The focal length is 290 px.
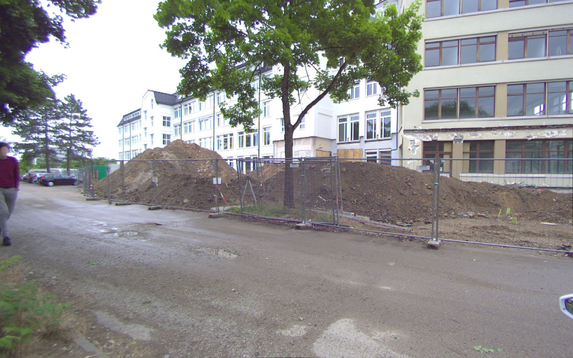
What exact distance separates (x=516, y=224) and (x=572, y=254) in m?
3.70

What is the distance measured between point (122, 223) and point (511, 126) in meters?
26.8

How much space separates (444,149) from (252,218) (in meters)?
20.5

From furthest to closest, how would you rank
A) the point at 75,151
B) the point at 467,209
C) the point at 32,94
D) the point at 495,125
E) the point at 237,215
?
the point at 75,151 → the point at 495,125 → the point at 32,94 → the point at 467,209 → the point at 237,215

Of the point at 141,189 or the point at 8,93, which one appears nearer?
the point at 8,93

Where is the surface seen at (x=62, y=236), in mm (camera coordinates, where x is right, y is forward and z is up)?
(-4998, 6494, -1183)

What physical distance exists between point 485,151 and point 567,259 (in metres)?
22.5

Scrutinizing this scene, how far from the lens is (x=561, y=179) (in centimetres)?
2179

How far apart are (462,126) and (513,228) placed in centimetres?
1707

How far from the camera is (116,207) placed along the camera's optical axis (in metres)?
11.8

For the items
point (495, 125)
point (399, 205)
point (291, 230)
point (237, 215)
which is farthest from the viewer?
point (495, 125)

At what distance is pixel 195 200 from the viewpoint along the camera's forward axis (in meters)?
12.9

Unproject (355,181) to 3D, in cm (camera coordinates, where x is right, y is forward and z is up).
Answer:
(297, 1299, -2)

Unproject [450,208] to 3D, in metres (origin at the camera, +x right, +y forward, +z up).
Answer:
(6.87, 12.47, -1.12)

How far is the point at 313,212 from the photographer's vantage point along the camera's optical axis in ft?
31.9

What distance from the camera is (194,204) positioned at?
12.6 meters

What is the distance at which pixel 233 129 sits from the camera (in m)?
50.5

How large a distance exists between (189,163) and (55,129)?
1819 inches

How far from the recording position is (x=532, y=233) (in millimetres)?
8424

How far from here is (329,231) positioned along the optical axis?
25.7 ft

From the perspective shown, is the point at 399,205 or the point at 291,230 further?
the point at 399,205

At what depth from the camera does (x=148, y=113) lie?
6715 centimetres

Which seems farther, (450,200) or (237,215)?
(450,200)
